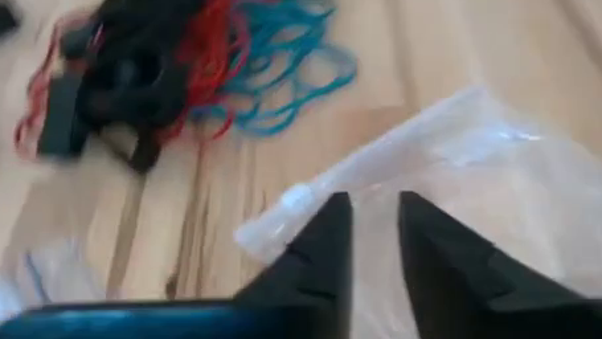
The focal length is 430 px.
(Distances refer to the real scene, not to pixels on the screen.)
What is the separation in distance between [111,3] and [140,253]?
6.79 inches

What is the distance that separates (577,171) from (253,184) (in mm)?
169

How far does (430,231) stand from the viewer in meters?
0.081

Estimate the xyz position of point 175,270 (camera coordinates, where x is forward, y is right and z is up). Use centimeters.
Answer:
(21.6, -6.0, -4.9)

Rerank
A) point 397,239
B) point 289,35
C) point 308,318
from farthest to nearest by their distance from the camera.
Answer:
point 289,35 → point 397,239 → point 308,318

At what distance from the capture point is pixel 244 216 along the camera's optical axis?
22.6 cm

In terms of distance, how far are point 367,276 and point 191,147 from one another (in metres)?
0.126

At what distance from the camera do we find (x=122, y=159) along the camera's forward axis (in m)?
0.256

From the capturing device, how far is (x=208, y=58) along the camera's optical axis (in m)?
0.273

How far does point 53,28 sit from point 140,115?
0.165m

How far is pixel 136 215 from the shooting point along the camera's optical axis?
0.237m

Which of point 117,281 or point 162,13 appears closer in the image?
point 117,281

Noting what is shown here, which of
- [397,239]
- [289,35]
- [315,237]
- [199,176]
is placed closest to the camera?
[315,237]

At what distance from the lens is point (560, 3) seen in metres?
0.271

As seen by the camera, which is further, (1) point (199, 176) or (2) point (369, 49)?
(2) point (369, 49)

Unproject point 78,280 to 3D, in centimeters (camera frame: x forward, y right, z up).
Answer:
(22.2, -10.8, -5.4)

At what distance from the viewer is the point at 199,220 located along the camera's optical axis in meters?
0.229

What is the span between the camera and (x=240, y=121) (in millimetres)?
261

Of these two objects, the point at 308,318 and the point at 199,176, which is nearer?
the point at 308,318

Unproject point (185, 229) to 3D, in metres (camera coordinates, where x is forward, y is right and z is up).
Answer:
(0.227, -0.058, -0.030)

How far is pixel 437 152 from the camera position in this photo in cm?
22.7

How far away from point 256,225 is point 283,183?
27 millimetres

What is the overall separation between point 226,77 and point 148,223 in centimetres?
9.9
